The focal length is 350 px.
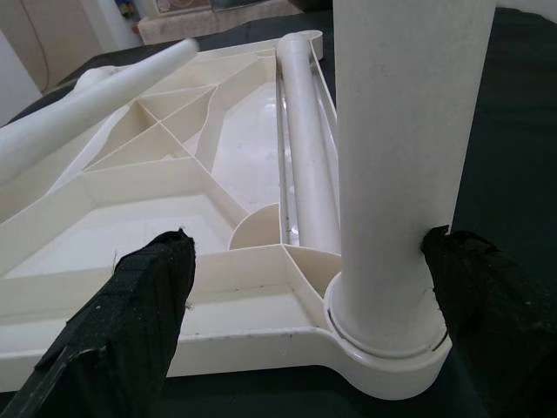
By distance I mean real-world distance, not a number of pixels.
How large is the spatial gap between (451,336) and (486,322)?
17 mm

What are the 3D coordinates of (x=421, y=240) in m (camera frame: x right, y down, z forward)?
(0.041, 0.010, 0.100)

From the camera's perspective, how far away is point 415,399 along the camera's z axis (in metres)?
0.128

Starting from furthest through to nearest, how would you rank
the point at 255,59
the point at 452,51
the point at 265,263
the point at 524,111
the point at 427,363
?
the point at 255,59 → the point at 524,111 → the point at 265,263 → the point at 427,363 → the point at 452,51

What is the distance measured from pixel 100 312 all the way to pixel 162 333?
1.7 centimetres

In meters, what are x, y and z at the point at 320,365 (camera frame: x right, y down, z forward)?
(0.017, 0.065, 0.141)

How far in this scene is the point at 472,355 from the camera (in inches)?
2.98

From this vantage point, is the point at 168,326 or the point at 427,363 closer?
the point at 168,326

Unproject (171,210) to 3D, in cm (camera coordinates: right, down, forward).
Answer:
(-7.7, 0.4, 25.5)

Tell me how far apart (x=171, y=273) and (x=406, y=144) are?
6.5 centimetres

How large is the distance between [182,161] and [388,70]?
0.202 metres

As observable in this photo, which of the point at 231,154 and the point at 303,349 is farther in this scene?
the point at 231,154

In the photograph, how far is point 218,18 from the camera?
0.946 metres

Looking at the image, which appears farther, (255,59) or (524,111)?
(255,59)

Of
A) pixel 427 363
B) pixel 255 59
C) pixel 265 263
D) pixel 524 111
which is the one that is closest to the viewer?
pixel 427 363

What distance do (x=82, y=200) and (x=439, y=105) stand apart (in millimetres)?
261

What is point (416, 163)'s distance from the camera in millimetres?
89

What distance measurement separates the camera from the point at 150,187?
0.266 m

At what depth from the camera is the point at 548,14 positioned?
478 millimetres

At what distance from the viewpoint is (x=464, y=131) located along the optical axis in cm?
8.8

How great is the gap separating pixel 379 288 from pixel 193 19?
1.025 metres

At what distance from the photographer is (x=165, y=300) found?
0.079 m

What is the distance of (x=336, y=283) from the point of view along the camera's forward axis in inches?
5.35
